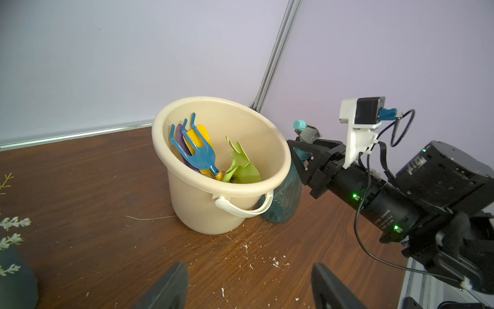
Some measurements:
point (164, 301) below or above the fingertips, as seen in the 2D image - below
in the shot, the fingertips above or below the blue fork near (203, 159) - below
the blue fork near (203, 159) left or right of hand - left
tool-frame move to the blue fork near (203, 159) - left 80 mm; down 46 mm; forward 227 mm
